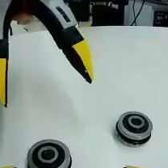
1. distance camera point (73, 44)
19.0 centimetres.
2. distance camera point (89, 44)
44.0 centimetres.
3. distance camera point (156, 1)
192.7 centimetres.
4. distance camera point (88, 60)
19.5 centimetres.
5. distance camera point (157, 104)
24.2 centimetres.
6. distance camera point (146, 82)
29.4 centimetres.
